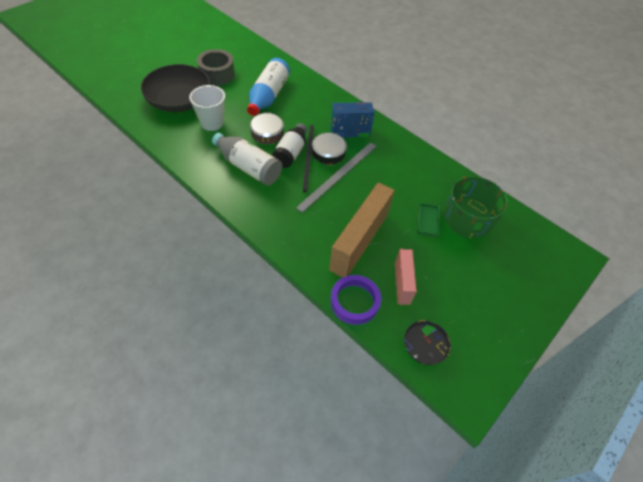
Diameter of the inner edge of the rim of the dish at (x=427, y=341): 86 millimeters
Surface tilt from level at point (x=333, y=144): 0°
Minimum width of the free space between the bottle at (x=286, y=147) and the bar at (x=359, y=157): 90 millimeters
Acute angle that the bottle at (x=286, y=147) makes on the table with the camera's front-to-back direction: 18°
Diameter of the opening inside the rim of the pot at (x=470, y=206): 117 millimeters
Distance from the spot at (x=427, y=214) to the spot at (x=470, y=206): 106 millimeters
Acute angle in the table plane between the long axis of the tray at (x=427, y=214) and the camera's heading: 6°
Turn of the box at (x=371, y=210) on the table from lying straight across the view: 59°
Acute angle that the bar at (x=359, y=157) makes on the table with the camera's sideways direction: 50°
